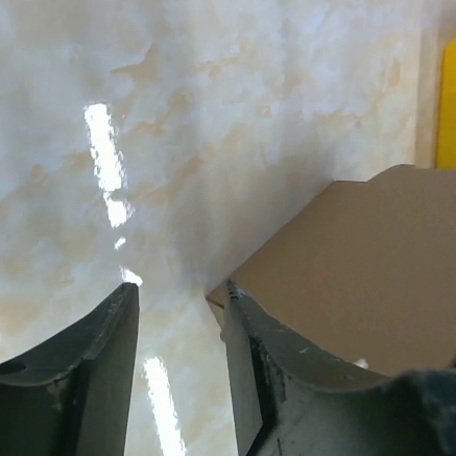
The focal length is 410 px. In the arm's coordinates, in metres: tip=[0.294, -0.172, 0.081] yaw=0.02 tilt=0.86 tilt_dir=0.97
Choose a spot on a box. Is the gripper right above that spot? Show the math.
Box: pixel (386, 270)
Where the gripper would land: (106, 255)
Gap right in the image ≈ 0.105 m
Gap up in the image ≈ -0.005 m
Image right, in the arm's axes = (cos(yaw), sin(yaw)) = (cos(0.02), sin(0.02)) = (1.000, 0.020)
Image up, in the arm's axes = (-sin(yaw), cos(yaw)) = (-0.020, 1.000)
Move = gap right × image right + gap up × image up = 0.105 × (1.000, 0.020) + (-0.005) × (-0.020, 1.000) = (0.105, -0.003) m
Goal = tip + move = (0.294, -0.172) + (0.105, -0.003) = (0.399, -0.175) m
Distance to move = √(0.105² + (-0.003)²) = 0.105 m
Lined up (within 0.02 m)? 0.105 ≥ 0.02, so no
